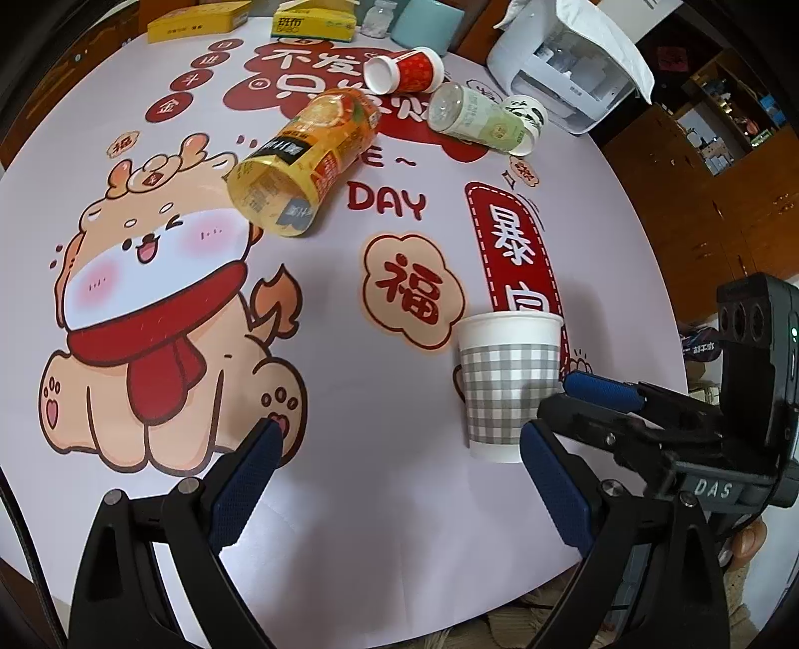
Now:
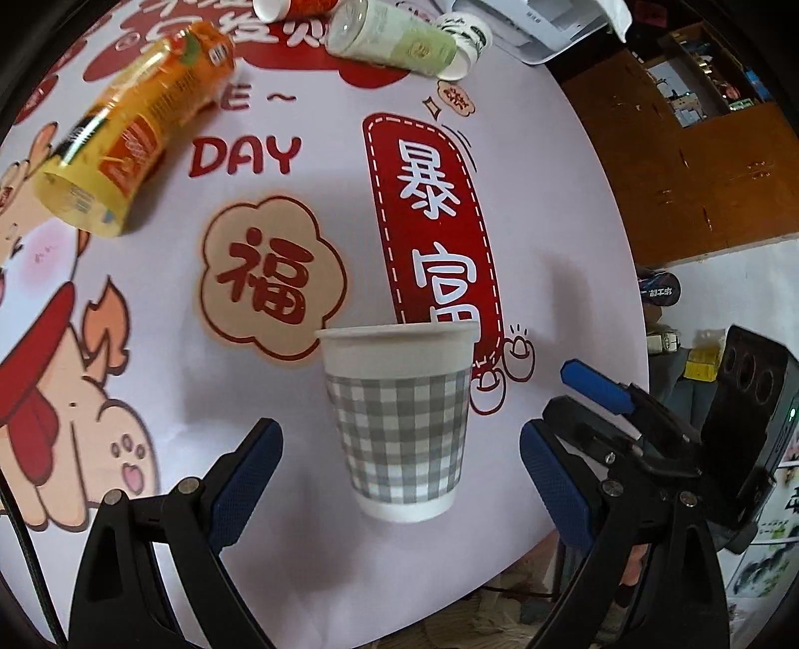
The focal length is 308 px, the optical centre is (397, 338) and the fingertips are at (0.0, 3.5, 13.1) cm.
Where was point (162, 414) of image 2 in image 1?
[322, 375]
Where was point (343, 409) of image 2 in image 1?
[480, 369]
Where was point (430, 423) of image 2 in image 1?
[540, 377]
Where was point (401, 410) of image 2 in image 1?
[523, 365]
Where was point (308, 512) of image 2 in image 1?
[425, 466]
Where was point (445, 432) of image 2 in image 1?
[548, 387]
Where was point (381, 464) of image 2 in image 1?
[507, 409]
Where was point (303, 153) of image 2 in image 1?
[428, 207]
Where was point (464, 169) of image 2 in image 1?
[535, 229]
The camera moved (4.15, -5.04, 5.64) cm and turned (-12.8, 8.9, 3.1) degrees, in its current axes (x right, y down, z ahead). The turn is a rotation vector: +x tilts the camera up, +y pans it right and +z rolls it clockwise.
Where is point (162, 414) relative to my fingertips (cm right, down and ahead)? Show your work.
Match in image 1: (322, 375)
Lens distortion: too large to triangulate
Depth by eye ≈ 11.2 cm
Right of the camera ≈ -11.2 cm
Down from the camera ≈ 3.6 cm
From the fingertips = (right, down, depth) - fingertips = (-11.2, 3.6, 11.2) - (0.0, 3.5, 13.1) = (-11.2, 0.1, -1.9) cm
Is that point where the fingertips would close? no
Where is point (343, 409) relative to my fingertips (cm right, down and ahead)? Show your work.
Match in image 1: (480, 369)
Lens distortion: small
With the camera's turn undone = (480, 369) rotated by (12.8, -8.9, -3.1) degrees = (430, 297)
Shift in y = 297 - 409 = -112 px
Pixels from centre = 297 - 338 = -41 px
Depth = (focal length × move down - pixels from centre × move ahead) / shift = (308 × (-5.04) - (-41) × 5.64) / (-112) = (-1552.32 - (-231.24)) / (-112) = -1321.08 / (-112) = 11.8 cm
Right of the camera = (x - centre x) × depth / focal length = (343 - 397) × 11.8 / 308 = -2.1 cm
Down from the camera = (y - centre y) × depth / focal length = (409 - 338) × 11.8 / 308 = 2.7 cm
From the fingertips = (right, down, depth) - fingertips = (-2.1, 2.7, 11.8) - (0.0, 3.5, 13.1) = (-2.1, -0.8, -1.3) cm
Is that point where the fingertips would close? maybe
